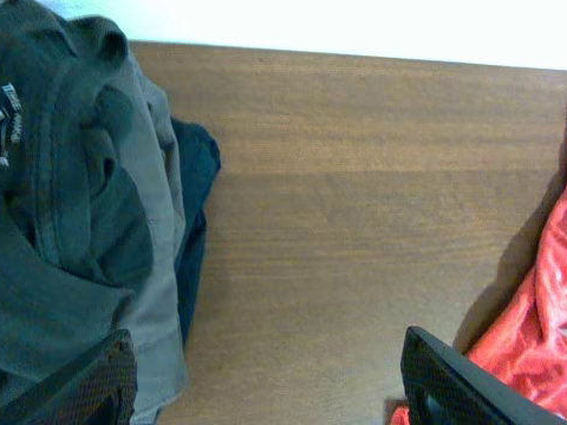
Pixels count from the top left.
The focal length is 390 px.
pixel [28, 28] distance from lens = 0.212 m
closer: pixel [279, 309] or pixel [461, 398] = Pixel [461, 398]
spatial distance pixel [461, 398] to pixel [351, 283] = 0.301 m
